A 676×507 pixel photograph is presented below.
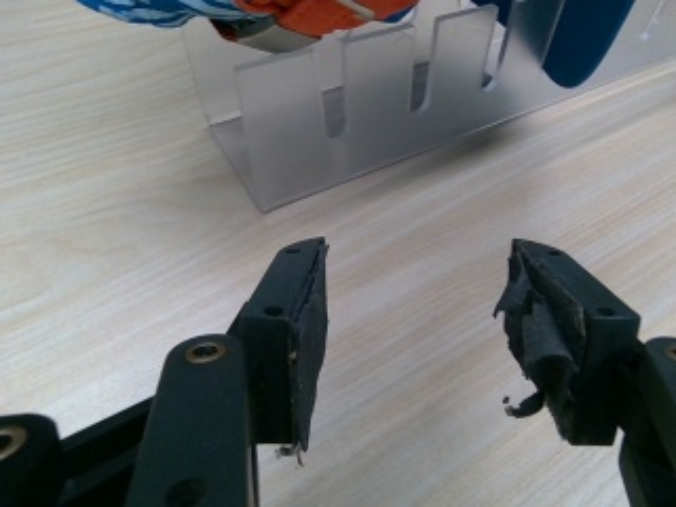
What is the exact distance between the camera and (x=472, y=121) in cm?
21.6

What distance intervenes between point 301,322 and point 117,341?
4.35 inches

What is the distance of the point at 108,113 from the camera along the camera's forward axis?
0.775 ft

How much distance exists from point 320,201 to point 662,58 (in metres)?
0.235

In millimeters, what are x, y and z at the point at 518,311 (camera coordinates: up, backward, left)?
(-12, -93, -38)

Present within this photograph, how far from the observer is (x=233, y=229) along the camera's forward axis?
7.58 inches

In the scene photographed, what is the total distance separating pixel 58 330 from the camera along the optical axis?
16.6cm

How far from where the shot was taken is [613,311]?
71 mm

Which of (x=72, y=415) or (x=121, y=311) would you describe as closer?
(x=72, y=415)

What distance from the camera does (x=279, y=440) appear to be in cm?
7.9

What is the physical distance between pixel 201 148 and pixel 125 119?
4.5 centimetres

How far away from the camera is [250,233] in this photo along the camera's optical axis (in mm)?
191

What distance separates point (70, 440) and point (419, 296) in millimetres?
126

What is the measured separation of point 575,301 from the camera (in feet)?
0.248

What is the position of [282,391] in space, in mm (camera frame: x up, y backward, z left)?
(-23, -77, 9)

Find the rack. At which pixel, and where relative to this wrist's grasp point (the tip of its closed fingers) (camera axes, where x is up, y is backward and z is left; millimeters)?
(355, 104), offset (63, -60, 13)

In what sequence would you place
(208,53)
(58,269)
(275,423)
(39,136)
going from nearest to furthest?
(275,423) < (58,269) < (208,53) < (39,136)
